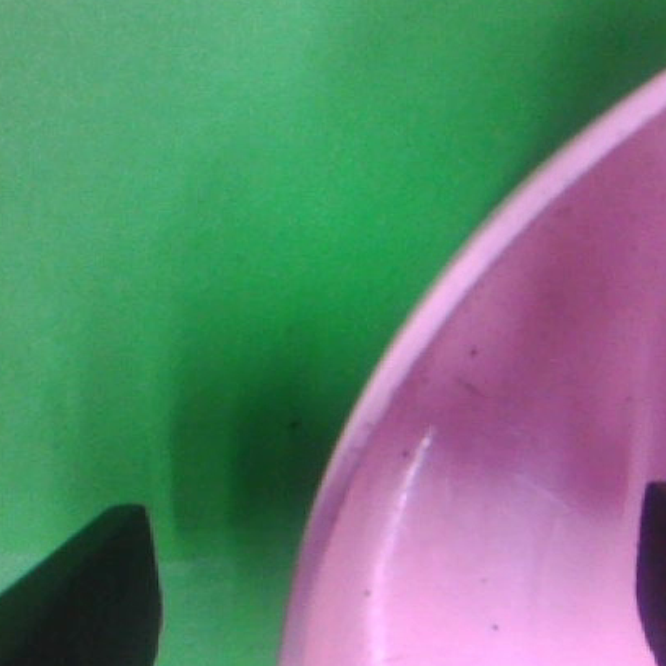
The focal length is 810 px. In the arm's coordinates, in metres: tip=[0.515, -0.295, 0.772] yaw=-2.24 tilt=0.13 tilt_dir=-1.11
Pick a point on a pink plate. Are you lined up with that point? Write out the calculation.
Pink plate: pixel (511, 518)
Spot straight below the gripper: (379, 534)
Offset right in the picture ≈ 0.020 m
Offset up in the picture ≈ 0.003 m
Picture right, in the arm's axes = (cos(yaw), sin(yaw)) = (cos(-2.24), sin(-2.24)) = (-0.620, -0.784)
Picture up, in the arm's axes = (-sin(yaw), cos(yaw)) = (0.784, -0.620)
Move = offset right · picture right + offset up · picture up = 0.020 · (-0.620, -0.784) + 0.003 · (0.784, -0.620) = (-0.010, -0.018) m
New position = tip + move = (0.515, -0.295) + (-0.010, -0.018) = (0.505, -0.313) m
Distance to move = √((-0.010)² + (-0.018)²) = 0.021 m
Lined up (within 0.02 m)? 0.021 ≥ 0.02, so no
